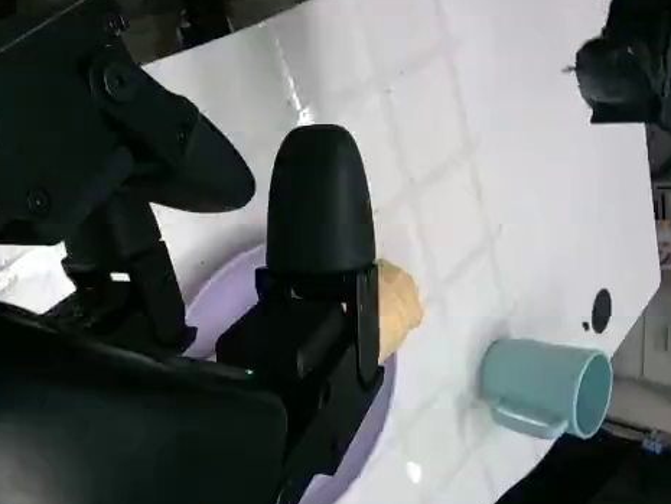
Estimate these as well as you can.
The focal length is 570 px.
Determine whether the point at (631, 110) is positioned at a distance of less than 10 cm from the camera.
no
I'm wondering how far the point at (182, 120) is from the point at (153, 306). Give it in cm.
Best guess: 4.7 cm.
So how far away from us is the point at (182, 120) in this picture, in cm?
Its depth is about 10.7 cm.
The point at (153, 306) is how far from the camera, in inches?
Roughly 5.1 in from the viewpoint.
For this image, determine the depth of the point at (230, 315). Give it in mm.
Close to 375 mm.
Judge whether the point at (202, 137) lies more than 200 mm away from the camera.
no
